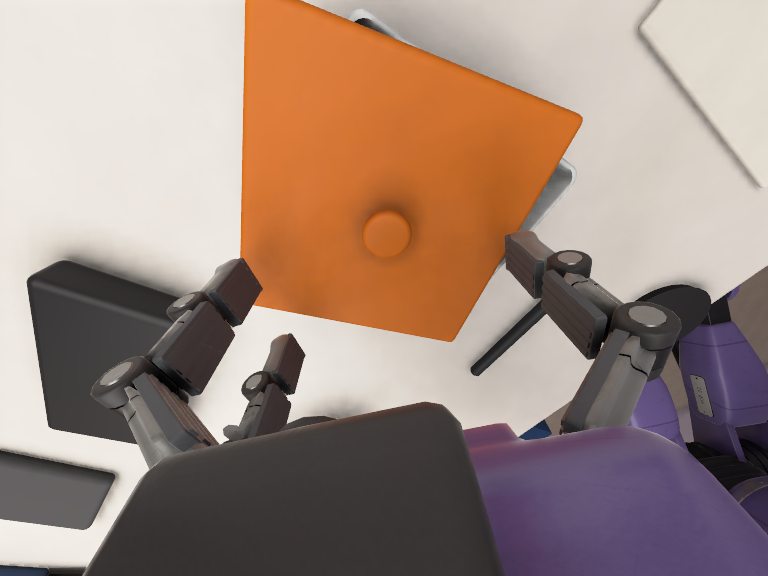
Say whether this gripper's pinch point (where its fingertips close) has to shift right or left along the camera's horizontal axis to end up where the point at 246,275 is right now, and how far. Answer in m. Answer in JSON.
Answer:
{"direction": "left", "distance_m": 0.069}

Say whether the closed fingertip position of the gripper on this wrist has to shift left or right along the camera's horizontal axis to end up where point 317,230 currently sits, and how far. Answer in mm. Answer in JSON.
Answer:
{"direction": "left", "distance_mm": 39}

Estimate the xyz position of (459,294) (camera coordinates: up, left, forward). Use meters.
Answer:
(-0.004, -0.050, 0.187)

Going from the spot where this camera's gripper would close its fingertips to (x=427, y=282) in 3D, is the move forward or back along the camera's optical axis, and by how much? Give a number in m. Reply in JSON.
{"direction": "forward", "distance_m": 0.026}

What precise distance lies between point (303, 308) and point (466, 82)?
0.496 feet

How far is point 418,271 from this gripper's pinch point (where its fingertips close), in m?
0.030

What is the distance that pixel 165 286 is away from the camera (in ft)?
0.821

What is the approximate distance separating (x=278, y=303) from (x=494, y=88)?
0.540 feet

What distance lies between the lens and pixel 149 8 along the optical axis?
0.153m

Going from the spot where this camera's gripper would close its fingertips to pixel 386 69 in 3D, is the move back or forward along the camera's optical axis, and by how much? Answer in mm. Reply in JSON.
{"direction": "back", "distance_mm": 36}

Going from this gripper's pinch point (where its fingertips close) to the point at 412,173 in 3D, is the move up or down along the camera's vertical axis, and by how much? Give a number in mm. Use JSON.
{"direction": "up", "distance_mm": 55}

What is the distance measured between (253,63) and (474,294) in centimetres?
16.6

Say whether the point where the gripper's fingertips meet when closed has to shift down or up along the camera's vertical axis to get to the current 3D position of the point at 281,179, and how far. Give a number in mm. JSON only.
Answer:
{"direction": "up", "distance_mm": 52}

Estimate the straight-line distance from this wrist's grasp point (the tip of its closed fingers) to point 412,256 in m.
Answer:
0.027

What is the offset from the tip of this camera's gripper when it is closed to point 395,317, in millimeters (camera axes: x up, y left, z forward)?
(-23, -7, 41)

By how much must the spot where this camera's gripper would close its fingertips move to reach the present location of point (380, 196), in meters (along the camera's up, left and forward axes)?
(0.046, 0.003, -0.006)

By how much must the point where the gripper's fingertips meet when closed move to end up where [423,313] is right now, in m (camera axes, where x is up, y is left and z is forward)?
(-0.020, -0.026, 0.040)

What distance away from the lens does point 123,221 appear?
0.710 feet

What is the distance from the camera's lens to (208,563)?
1.9 centimetres

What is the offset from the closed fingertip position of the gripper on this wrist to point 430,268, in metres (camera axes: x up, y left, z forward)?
(0.009, -0.028, 0.020)
